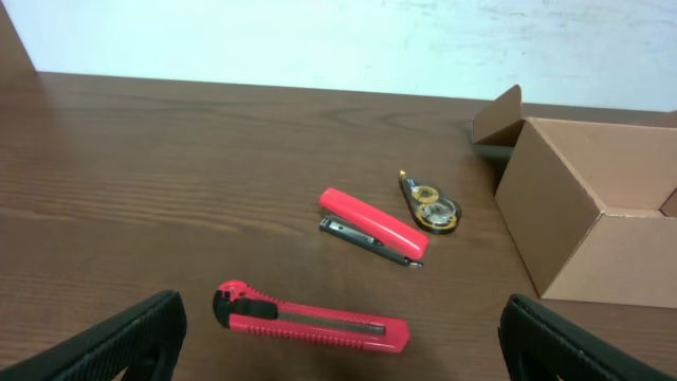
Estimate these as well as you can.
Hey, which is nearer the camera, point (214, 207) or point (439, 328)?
point (439, 328)
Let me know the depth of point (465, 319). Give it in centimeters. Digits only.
27
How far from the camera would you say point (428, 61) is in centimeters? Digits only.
56
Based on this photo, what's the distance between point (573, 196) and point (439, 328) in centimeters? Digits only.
14
